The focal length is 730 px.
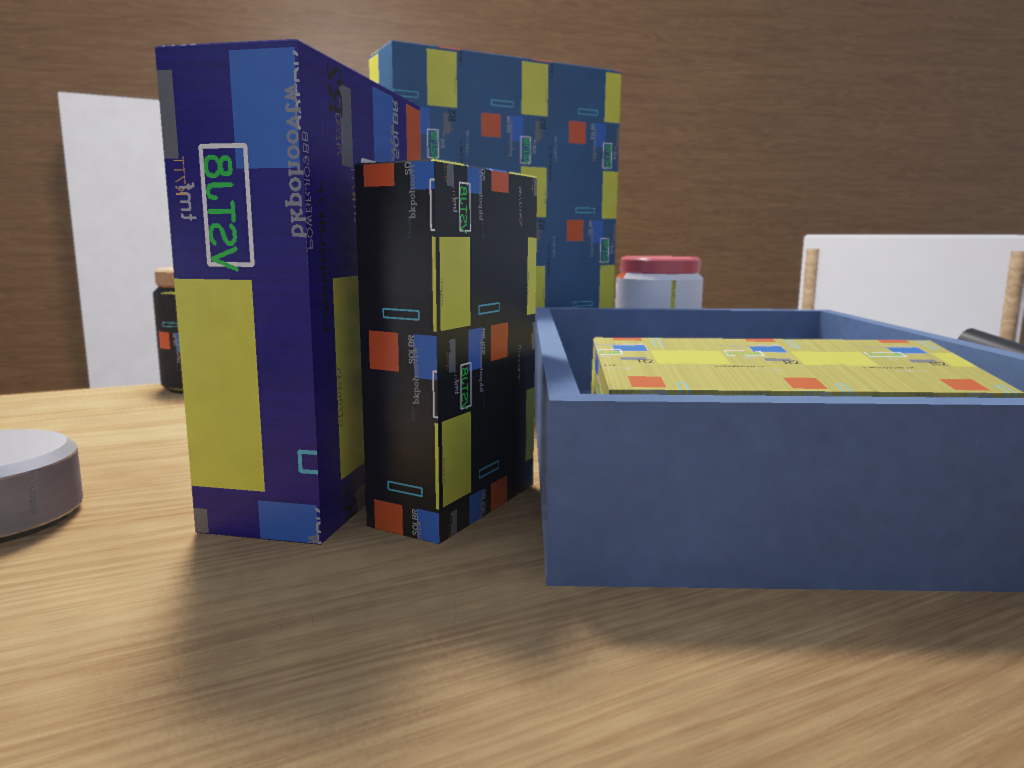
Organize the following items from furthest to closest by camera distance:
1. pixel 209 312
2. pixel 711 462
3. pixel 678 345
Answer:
pixel 678 345 > pixel 209 312 > pixel 711 462

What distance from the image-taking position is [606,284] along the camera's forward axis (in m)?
0.68

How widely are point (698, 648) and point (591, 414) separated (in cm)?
8.9

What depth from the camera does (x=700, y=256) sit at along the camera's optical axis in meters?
3.67

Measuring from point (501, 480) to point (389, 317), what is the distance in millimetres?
106

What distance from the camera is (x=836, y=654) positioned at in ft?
0.79

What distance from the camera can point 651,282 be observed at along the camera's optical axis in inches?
27.09

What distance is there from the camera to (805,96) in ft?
11.87

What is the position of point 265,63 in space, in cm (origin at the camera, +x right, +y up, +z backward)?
(-9.7, 12.6, -28.7)

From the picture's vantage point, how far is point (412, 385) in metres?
0.32

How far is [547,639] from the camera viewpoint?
0.25 metres

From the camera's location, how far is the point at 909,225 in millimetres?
3869

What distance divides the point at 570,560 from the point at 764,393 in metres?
0.13

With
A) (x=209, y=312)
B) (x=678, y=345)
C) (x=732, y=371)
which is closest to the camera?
(x=209, y=312)

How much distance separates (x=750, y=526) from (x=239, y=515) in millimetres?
221

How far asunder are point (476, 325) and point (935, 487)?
7.79 inches

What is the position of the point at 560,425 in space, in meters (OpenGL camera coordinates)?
(0.018, -0.016, -0.275)

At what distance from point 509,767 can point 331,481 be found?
0.17 metres

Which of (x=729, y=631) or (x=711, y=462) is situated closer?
(x=729, y=631)

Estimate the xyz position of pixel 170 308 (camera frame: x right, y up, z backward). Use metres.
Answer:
(-0.288, 0.064, -0.614)

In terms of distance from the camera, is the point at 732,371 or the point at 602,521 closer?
the point at 602,521

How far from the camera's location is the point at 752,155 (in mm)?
3622
